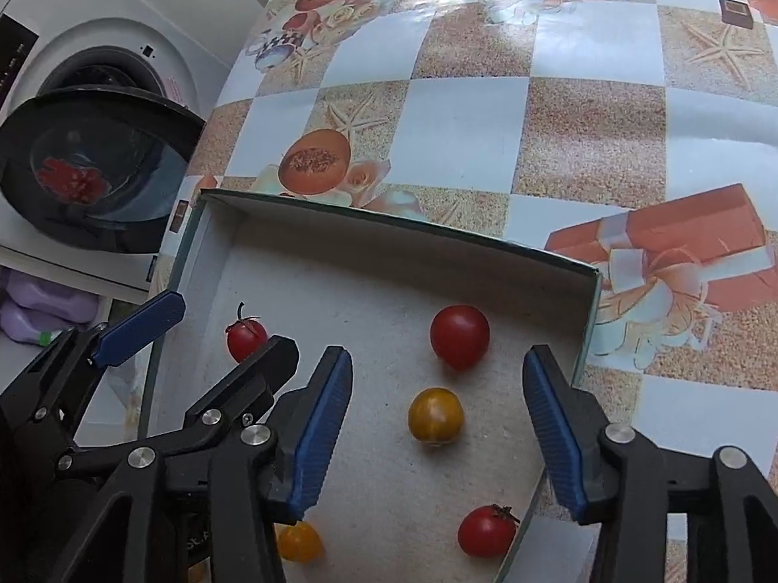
Find the true width of the yellow tomato located at (436, 415). Tell me briefly.

Looks like 2 cm.

How far is the shallow cardboard box from me, looking through this camera? Tell me briefly.

Estimated at 16 cm.

Distance from camera: which is greater, the stemmed red tomato located at (245, 336) or the yellow tomato located at (436, 415)? Answer in a sentence.

The stemmed red tomato is farther.

